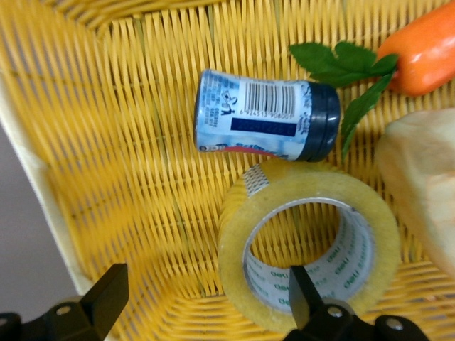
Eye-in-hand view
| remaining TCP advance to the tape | 0.051 m. |
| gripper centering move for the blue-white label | Right: 0.031 m, then up: 0.086 m. |
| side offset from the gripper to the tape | Right: 0.075 m. |
